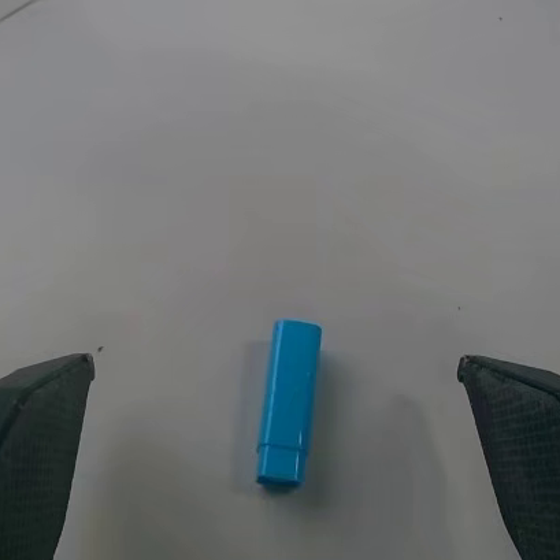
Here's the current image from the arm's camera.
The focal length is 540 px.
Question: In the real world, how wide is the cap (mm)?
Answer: 10 millimetres

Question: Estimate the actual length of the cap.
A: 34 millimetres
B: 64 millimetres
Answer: A

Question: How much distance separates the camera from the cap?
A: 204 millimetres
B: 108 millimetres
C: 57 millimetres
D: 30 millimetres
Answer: B

